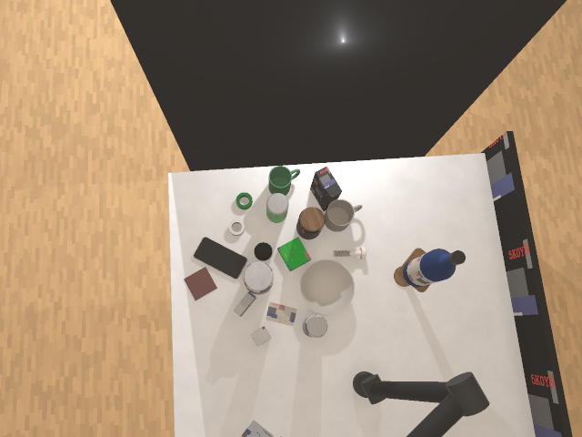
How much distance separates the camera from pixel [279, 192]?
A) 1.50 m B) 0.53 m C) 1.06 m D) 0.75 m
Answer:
A
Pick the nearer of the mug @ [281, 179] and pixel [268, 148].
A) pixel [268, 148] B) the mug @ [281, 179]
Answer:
B
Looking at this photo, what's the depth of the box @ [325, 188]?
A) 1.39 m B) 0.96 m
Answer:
A
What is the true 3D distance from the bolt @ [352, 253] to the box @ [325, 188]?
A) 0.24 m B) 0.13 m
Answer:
A
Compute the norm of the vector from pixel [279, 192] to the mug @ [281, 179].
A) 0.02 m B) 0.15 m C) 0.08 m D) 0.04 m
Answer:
C
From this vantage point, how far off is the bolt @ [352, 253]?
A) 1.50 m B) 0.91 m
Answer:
A
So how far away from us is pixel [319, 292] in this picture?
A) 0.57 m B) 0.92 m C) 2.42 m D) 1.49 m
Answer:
D
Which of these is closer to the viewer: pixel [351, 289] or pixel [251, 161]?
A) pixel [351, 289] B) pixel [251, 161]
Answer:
A
